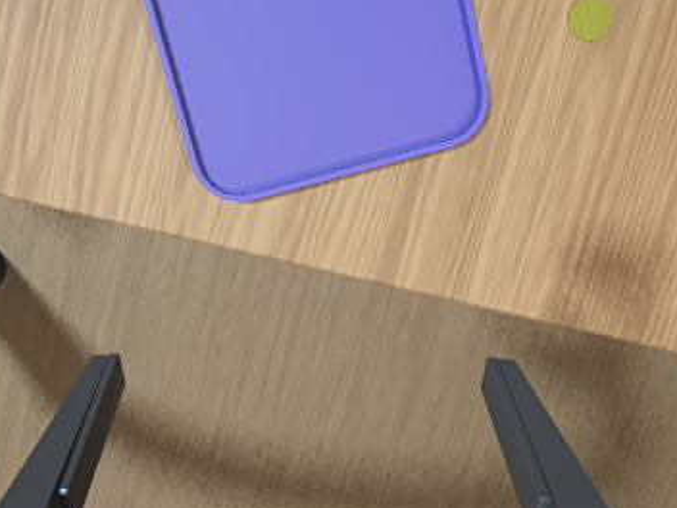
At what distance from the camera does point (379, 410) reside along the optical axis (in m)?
1.139

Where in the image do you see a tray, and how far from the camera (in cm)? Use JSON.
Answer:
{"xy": [302, 12], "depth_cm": 32.8}

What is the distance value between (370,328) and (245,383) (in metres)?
0.252

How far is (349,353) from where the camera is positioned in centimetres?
110.6

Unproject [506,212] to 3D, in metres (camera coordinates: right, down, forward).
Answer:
(0.103, -0.026, 0.374)

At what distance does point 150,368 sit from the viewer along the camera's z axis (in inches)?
41.35

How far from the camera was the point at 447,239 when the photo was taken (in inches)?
14.63

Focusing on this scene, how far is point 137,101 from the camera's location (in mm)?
325

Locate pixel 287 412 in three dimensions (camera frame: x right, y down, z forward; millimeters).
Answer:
(-97, 295, 1110)

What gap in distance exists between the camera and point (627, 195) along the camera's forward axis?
1.263 ft

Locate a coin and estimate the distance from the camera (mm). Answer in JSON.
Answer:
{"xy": [589, 18], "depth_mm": 356}

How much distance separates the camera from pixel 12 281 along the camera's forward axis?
3.214ft

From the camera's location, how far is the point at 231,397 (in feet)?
3.563

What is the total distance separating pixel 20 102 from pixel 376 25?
20.7cm
